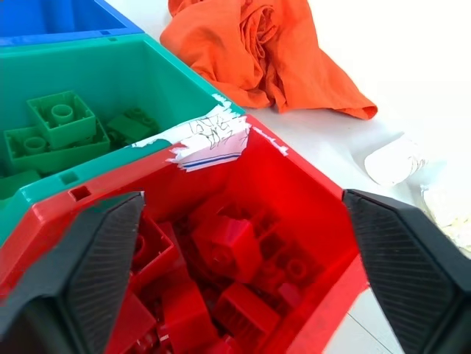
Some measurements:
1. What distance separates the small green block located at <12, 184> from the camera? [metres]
0.178 meters
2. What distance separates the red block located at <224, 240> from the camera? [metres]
0.169 meters
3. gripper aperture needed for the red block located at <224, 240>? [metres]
0.034 meters
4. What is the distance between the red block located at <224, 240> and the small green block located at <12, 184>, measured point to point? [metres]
0.136 meters
